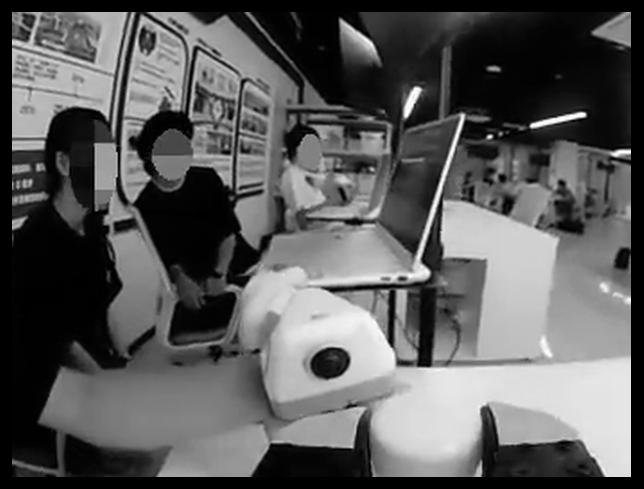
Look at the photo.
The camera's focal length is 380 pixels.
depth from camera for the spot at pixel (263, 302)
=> 22 centimeters
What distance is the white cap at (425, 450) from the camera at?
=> 9 centimeters
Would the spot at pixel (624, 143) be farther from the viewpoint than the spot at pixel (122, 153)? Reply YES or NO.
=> YES
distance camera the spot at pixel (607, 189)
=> 415 centimeters
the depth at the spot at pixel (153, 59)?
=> 193 centimeters
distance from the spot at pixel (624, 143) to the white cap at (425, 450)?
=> 582 centimeters
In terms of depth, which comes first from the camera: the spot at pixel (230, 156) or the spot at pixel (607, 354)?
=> The spot at pixel (607, 354)
